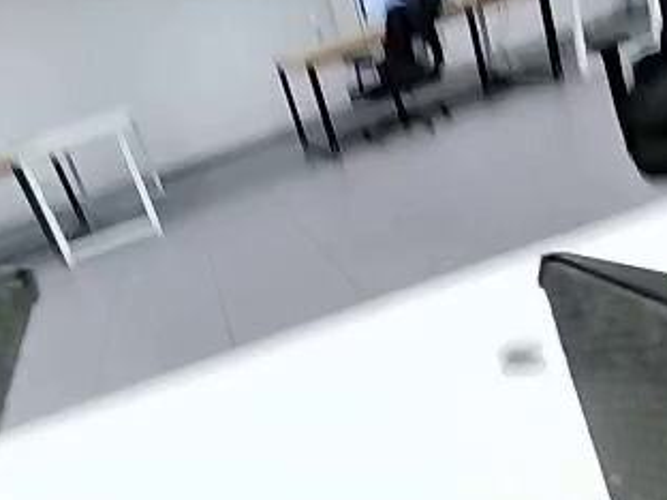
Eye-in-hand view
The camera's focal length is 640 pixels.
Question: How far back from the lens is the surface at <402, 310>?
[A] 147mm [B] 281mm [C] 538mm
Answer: C

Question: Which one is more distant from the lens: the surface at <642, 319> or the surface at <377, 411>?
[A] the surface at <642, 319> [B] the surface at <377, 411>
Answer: B

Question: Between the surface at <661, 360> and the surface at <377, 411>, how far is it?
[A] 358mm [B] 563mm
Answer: A

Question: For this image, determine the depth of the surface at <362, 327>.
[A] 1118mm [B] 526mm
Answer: B

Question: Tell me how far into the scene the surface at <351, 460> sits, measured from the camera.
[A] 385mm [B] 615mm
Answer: A

